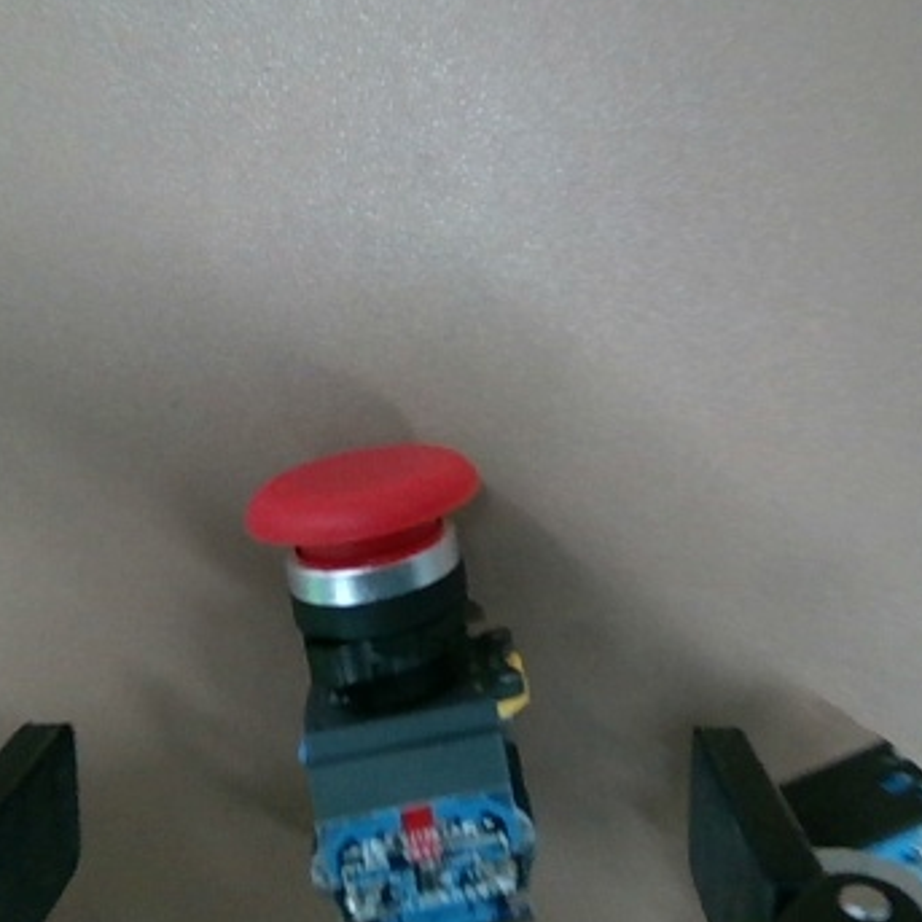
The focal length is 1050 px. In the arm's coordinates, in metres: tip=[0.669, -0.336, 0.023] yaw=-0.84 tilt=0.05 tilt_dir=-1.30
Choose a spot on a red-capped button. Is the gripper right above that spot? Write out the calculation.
Red-capped button: pixel (374, 504)
Spot straight below the gripper: (387, 722)
Error right in the picture ≈ -0.001 m
Error up in the picture ≈ 0.037 m
Picture right, in the arm's axes = (cos(yaw), sin(yaw)) = (cos(-0.84), sin(-0.84)) = (0.667, -0.745)
Picture up, in the arm's axes = (-sin(yaw), cos(yaw)) = (0.745, 0.667)
Move = error right × picture right + error up × picture up = -0.001 × (0.667, -0.745) + 0.037 × (0.745, 0.667) = (0.027, 0.025) m
Target = tip + move = (0.669, -0.336) + (0.027, 0.025) = (0.696, -0.311) m
Distance to move = √(0.027² + 0.025²) = 0.037 m
Lined up (within 0.02 m)? 0.037 ≥ 0.02, so no
